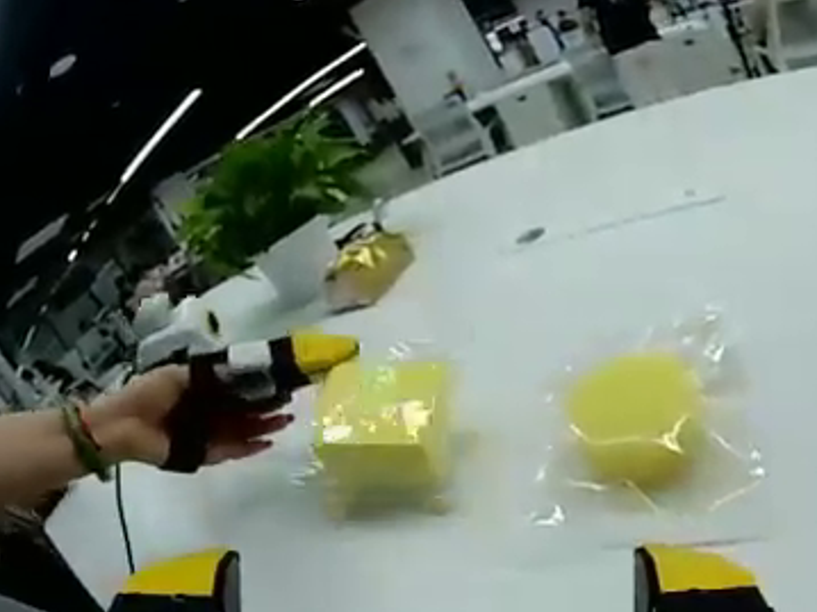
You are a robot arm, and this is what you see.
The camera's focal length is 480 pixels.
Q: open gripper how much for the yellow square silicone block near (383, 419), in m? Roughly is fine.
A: A gripper closing on the yellow square silicone block near (383, 419) needs an opening of about 0.09 m.
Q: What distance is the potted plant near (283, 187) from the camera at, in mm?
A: The potted plant near (283, 187) appears at a camera distance of 761 mm.
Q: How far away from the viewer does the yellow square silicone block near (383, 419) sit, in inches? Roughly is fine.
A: Measured from the camera, the yellow square silicone block near (383, 419) is 12 in away.
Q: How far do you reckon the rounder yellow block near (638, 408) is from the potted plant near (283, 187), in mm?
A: Between the rounder yellow block near (638, 408) and the potted plant near (283, 187), the distance is 708 mm.
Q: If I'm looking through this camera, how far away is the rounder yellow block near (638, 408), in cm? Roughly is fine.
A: From the lens, the rounder yellow block near (638, 408) is about 24 cm away.
